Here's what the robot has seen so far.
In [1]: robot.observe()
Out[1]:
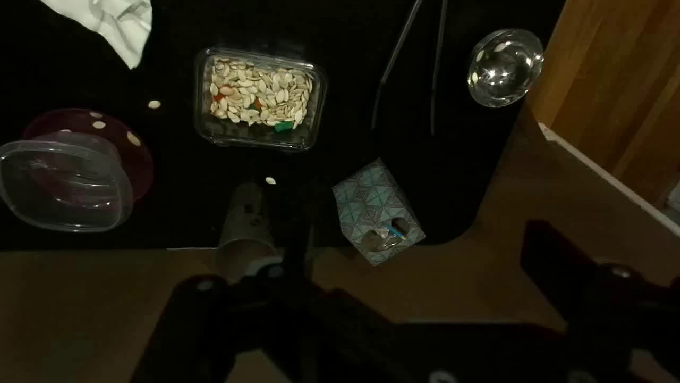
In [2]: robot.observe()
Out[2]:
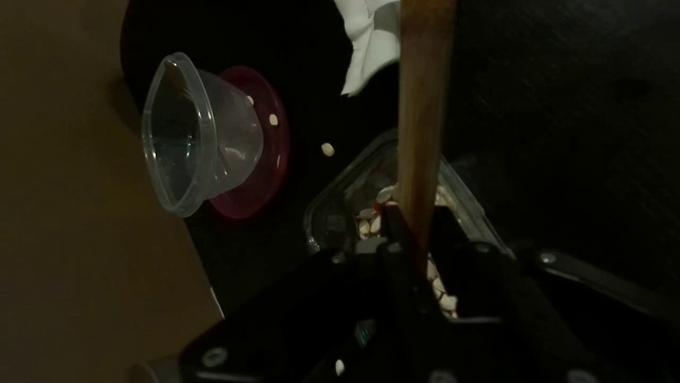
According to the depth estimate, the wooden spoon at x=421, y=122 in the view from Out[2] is 0.131 m from the camera.
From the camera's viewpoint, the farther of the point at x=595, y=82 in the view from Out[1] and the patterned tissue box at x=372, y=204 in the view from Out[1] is the point at x=595, y=82 in the view from Out[1].
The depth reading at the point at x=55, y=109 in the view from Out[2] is 0.596 m.
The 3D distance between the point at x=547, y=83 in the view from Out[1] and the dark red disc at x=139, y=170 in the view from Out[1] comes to 1.403 m.
